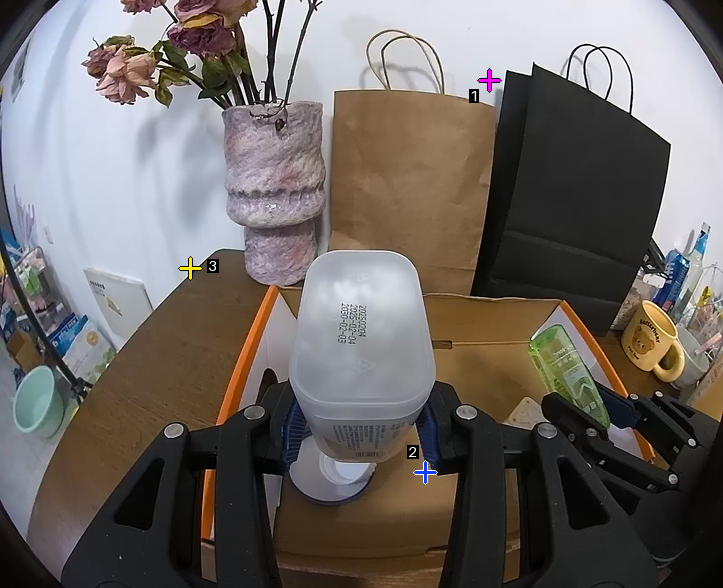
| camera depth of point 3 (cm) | 52.6 |
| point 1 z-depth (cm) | 26.2 |
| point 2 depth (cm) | 17.7 |
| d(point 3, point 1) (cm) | 64.2 |
